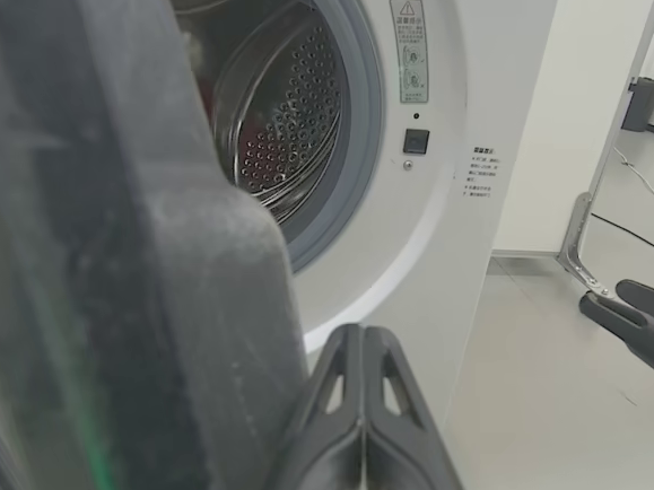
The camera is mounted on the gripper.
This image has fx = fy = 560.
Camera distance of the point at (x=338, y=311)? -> The camera is 51.6 cm from the point at (x=338, y=311).
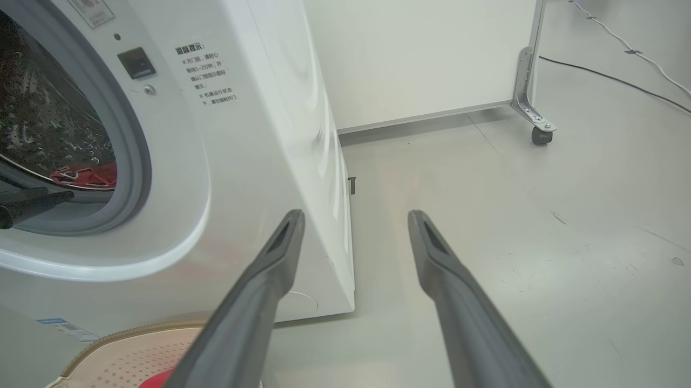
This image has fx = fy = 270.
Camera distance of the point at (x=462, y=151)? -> The camera is 77.7 cm from the point at (x=462, y=151).
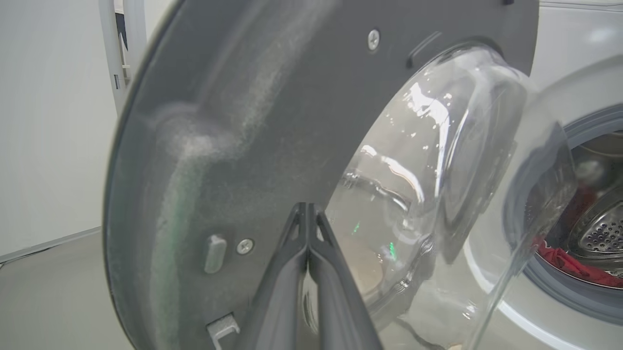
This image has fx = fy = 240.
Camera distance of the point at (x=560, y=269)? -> The camera is 35.3 cm from the point at (x=560, y=269).
